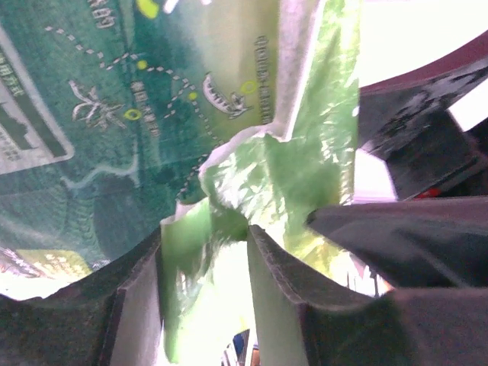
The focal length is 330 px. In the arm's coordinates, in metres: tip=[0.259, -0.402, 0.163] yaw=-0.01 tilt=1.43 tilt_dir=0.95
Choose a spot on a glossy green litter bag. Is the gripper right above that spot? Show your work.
Glossy green litter bag: pixel (274, 174)
Spot straight below the gripper: (210, 227)
Gap right in the picture: about -0.001 m
Gap up in the picture: about 0.023 m
Picture right, in the arm's axes = (cos(yaw), sin(yaw)) = (cos(-0.01), sin(-0.01)) = (1.000, -0.010)
Picture up, in the arm's axes = (-sin(yaw), cos(yaw)) = (0.010, 1.000)
Move = gap right * picture right + gap up * picture up = -0.001 * (1.000, -0.010) + 0.023 * (0.010, 1.000) = (-0.001, 0.023) m
New position = tip + move = (0.259, -0.402) + (-0.001, 0.023) = (0.258, -0.379) m
Distance to move = sqrt((-0.001)^2 + 0.023^2) = 0.023 m
Lined up (within 0.02 m)? 0.023 >= 0.02, so no
